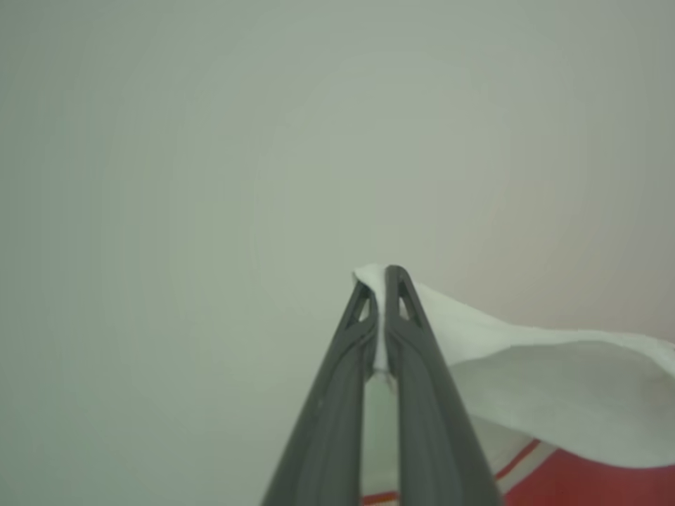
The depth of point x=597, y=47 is 24.7 centimeters.
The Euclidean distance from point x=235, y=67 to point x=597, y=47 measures 28.0 centimeters.
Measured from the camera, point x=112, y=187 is 25.6 centimeters away.
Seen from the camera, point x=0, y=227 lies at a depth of 25.2 centimeters.
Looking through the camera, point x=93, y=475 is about 26.4 centimeters away.
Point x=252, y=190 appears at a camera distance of 25.6 centimeters.
